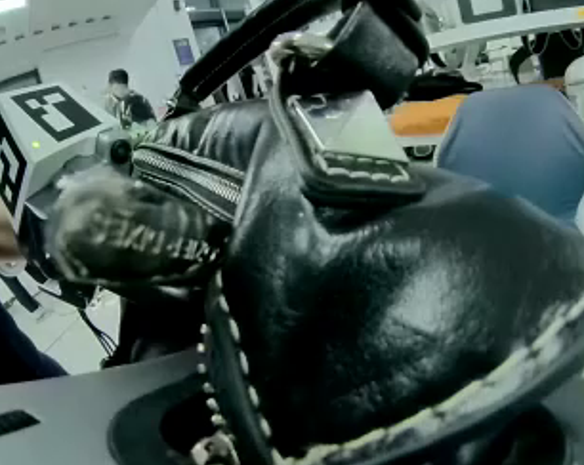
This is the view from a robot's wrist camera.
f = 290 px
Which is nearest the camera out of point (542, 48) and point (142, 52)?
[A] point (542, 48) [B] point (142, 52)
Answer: A
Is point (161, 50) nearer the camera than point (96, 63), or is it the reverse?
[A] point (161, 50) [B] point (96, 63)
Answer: B
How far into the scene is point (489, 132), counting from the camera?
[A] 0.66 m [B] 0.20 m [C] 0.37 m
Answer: A
